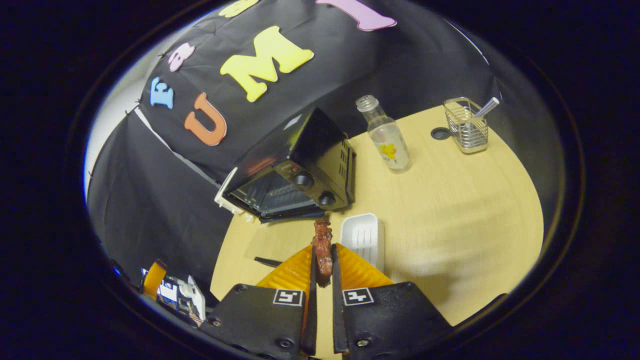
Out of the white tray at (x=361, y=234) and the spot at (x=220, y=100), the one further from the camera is the spot at (x=220, y=100).
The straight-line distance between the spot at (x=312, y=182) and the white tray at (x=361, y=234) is 5.4 in.
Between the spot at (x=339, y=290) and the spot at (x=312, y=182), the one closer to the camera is the spot at (x=339, y=290).
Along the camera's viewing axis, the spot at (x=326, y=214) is 15.0 in out.
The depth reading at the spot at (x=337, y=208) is 14.6 in.
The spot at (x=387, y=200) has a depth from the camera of 11.7 in.
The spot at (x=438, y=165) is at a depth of 10.2 in.
